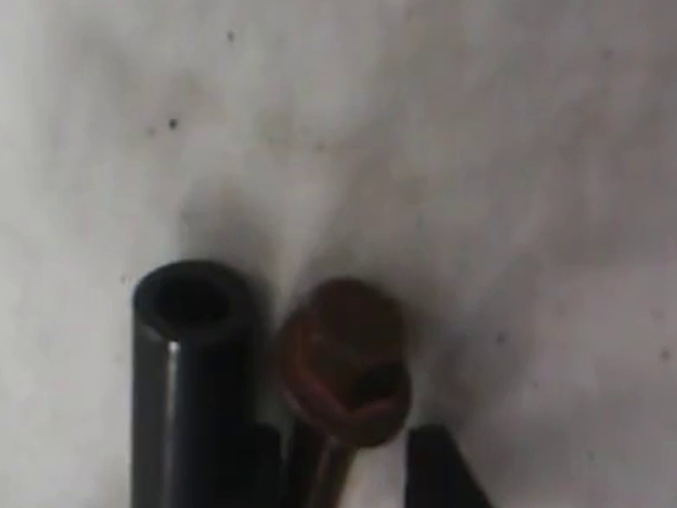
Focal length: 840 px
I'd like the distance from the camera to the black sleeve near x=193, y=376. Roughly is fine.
The black sleeve near x=193, y=376 sits about 10 cm away.

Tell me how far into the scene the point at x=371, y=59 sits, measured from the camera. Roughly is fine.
9 cm.

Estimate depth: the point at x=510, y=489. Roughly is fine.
The point at x=510, y=489 sits about 11 cm away.

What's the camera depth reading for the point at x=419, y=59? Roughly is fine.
Somewhere near 9 cm.

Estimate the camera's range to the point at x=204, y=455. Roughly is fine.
About 10 cm from the camera.

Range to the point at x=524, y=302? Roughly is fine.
Roughly 10 cm.

